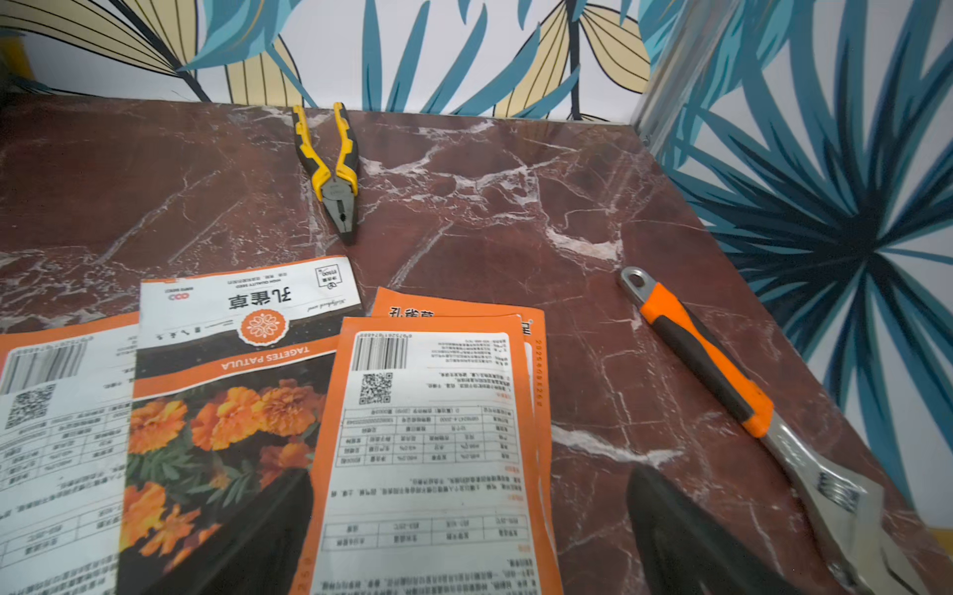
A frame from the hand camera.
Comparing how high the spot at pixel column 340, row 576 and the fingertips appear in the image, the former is lower.
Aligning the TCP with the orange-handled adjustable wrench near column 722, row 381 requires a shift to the right.
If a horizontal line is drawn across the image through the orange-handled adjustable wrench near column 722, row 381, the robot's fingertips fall below it.
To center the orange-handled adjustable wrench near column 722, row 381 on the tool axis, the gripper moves 15.4 cm right and 4.8 cm down.
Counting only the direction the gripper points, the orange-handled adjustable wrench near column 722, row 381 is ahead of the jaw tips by 9.9 cm.
